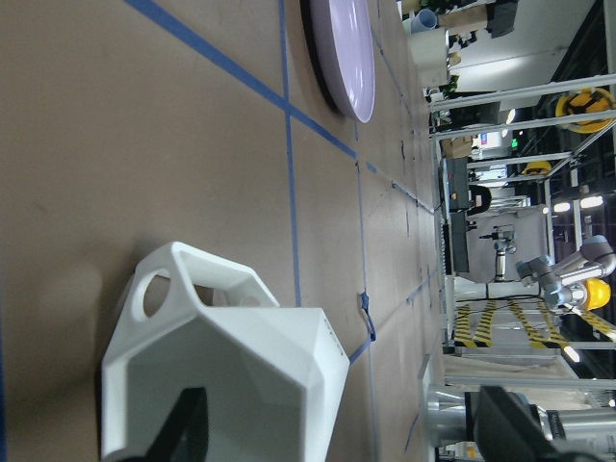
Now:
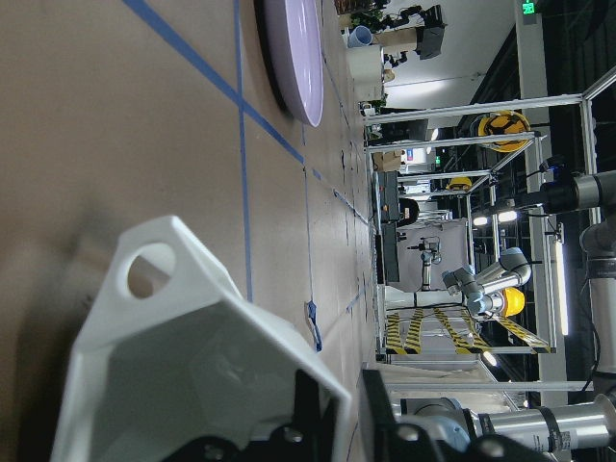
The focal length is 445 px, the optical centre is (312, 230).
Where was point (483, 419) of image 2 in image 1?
[552, 416]
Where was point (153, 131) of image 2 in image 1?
[201, 144]
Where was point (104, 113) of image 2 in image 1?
[156, 134]
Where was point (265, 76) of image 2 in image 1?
[313, 78]
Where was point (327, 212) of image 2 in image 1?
[384, 204]
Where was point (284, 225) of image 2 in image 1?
[334, 220]
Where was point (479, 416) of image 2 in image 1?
[548, 412]
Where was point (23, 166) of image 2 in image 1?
[90, 186]
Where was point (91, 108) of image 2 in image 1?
[145, 131]
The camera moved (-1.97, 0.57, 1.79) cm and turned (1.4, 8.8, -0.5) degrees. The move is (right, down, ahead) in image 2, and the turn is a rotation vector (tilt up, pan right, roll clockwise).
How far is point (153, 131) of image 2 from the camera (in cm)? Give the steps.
In image 1: (201, 144)
Lens distortion: small
Corrected for the turn = (201, 144) rotated by (-1.4, -8.8, 0.5) degrees = (126, 150)
Disparity in x = 126 - 153 = -27 px
Pixels from centre = 126 - 312 = -186 px
Depth = (focal length × move right - pixels from centre × move ahead) / disparity = (445 × (-1.97) - (-186) × 1.79) / (-27) = (-876.65 - (-332.94)) / (-27) = -543.71 / (-27) = 20.1 cm
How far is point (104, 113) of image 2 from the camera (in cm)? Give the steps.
In image 1: (156, 134)
Lens distortion: small
Corrected for the turn = (156, 134) rotated by (-1.4, -8.8, 0.5) degrees = (76, 137)
Disparity in x = 76 - 104 = -28 px
Pixels from centre = 76 - 312 = -236 px
Depth = (focal length × move right - pixels from centre × move ahead) / disparity = (445 × (-1.97) - (-236) × 1.79) / (-28) = (-876.65 - (-422.44)) / (-28) = -454.21 / (-28) = 16.2 cm
